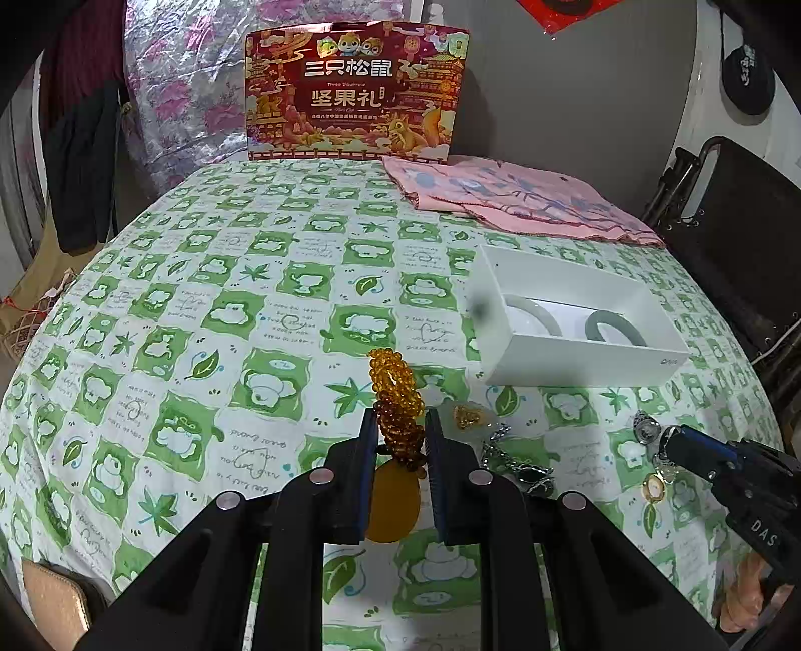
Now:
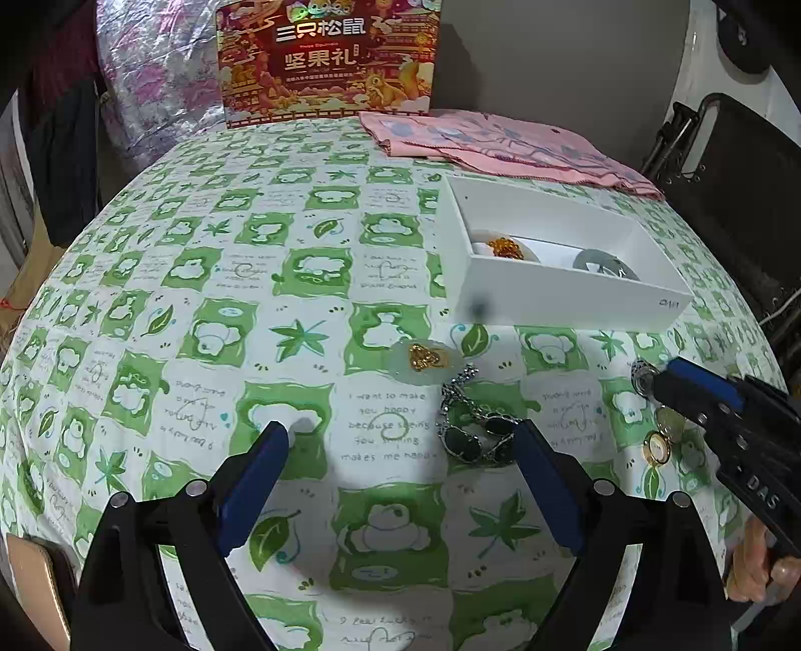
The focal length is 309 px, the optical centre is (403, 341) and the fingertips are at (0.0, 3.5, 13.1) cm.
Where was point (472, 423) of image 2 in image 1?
[506, 472]
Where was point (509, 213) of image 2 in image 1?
[533, 280]
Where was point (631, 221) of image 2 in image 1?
[638, 282]
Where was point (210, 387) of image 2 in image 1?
[269, 438]
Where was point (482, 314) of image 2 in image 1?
[513, 378]
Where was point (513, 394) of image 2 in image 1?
[539, 447]
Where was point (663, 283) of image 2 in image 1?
[665, 345]
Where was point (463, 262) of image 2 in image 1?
[503, 335]
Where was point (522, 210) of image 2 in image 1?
[545, 277]
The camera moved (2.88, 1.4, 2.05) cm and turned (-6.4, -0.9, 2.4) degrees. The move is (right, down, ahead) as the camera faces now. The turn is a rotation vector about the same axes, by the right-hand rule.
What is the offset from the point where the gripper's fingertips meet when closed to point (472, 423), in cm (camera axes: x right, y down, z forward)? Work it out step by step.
In image 1: (506, 472)
Lens distortion: too large to triangulate
Estimated depth ~ 13.2 cm
Right of the camera ~ 3.1 cm
Down from the camera ~ 3.7 cm
Offset = (right, down, depth) - fingertips = (3.1, 3.7, 13.2) - (0.0, 3.5, 13.1) = (3.1, 0.2, 0.1) cm
Is that point where the fingertips would close? maybe
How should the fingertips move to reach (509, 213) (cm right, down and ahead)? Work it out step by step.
In image 1: (533, 280)
Lens distortion: large, but it has little effect on this depth
With the camera's turn undone = (533, 280) rotated by (6.4, 0.9, -2.4) degrees = (539, 237)
Parallax in x = 539 - 509 = 30 px
Pixels from centre = 539 - 403 = 136 px
Depth = (focal length * move right - pixels from centre * move ahead) / parallax = (309 * 2.88 - 136 * 2.05) / 30 = (889.92 - 278.8) / 30 = 611.12 / 30 = 20.4 cm
Right of the camera ~ 7.8 cm
Down from the camera ~ -9.4 cm
Offset = (right, down, depth) - fingertips = (7.8, -9.4, 20.4) - (0.0, 3.5, 13.1) = (7.8, -12.9, 7.3) cm
Is that point where the fingertips would close? no
